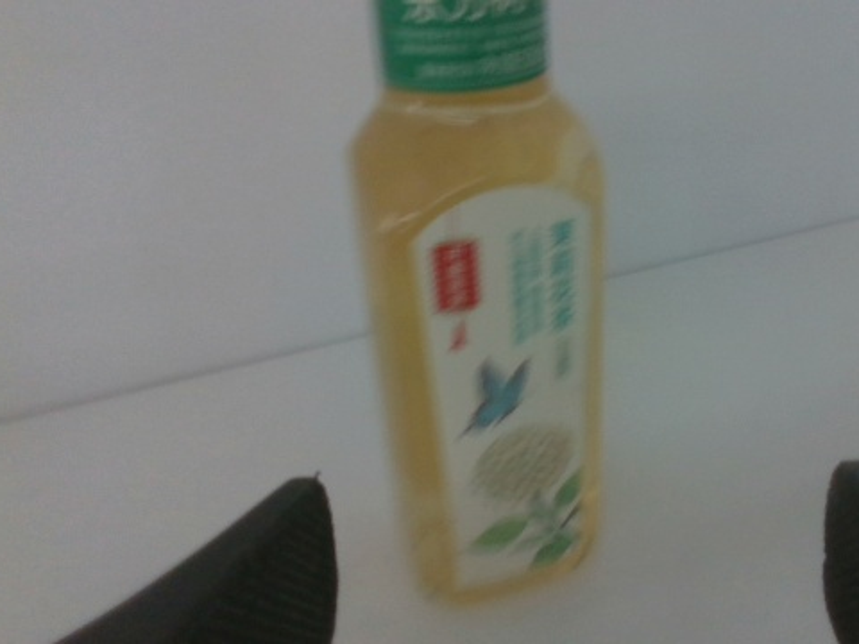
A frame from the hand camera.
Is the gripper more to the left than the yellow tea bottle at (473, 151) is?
no
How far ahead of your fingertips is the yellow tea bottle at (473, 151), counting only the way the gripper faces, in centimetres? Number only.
7.9
